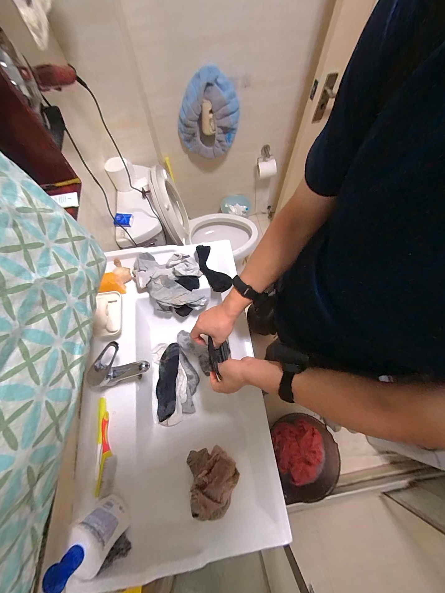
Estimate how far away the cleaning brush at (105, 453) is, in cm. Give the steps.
Edges: (105, 399), (101, 498)
Actual span across the line of sight ≈ 24.9 cm
Apparent span = √((105 − 101)² + (498 − 399)²) = 99 px
Focal length ≈ 210 px
Depth = focal length × actual span / apparent span = 210 × 24.9 / 99 = 52.8 cm
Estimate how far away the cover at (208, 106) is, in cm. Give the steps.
Edges: (217, 67), (195, 154)
Actual span across the line of sight ≈ 48.9 cm
Apparent span = √((217 − 195)² + (154 − 67)²) = 90 px
Depth = focal length × actual span / apparent span = 210 × 48.9 / 90 = 114.1 cm
